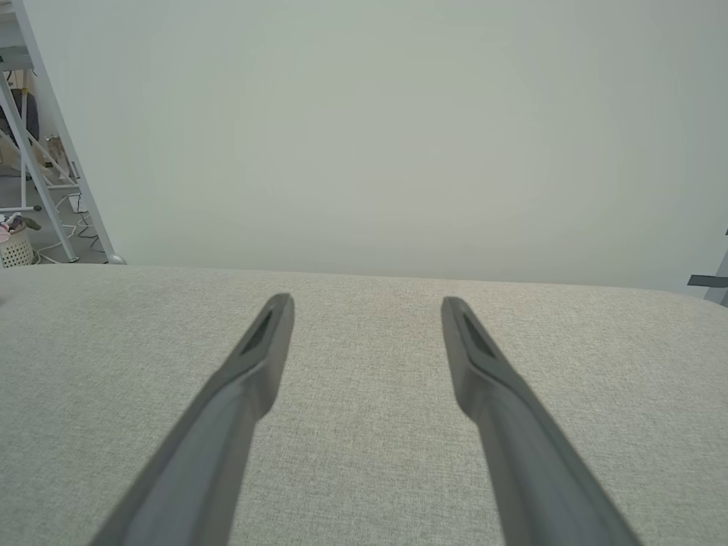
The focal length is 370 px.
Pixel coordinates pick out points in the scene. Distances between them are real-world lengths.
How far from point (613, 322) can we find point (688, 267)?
34.8 centimetres

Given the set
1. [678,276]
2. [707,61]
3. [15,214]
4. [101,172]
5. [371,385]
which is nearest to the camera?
[371,385]

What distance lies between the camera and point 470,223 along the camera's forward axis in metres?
0.630

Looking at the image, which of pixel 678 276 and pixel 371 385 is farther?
pixel 678 276

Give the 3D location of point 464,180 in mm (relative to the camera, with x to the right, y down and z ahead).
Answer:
(160, -148, 597)

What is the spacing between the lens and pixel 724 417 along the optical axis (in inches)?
10.89

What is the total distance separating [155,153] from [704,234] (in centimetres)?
93.4

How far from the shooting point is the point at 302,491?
230mm

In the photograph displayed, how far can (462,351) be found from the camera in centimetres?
8.8

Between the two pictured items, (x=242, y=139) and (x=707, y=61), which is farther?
(x=242, y=139)

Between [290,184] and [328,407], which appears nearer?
[328,407]

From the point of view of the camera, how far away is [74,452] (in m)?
0.253

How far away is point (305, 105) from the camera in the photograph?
585 millimetres

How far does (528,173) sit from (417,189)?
169 millimetres

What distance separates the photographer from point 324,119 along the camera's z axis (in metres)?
0.591

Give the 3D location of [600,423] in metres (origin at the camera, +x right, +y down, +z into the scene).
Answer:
(0.171, 0.109, 0.271)

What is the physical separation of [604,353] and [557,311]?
72mm

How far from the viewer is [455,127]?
560mm

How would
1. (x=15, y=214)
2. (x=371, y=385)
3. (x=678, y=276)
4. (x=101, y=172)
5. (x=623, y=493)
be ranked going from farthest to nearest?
(x=15, y=214), (x=101, y=172), (x=678, y=276), (x=371, y=385), (x=623, y=493)

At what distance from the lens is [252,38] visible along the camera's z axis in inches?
21.72

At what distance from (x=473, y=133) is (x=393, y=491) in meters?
0.499

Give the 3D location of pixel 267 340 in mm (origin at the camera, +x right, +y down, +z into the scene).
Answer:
(-24, 17, 91)

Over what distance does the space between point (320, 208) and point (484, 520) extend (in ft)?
1.789
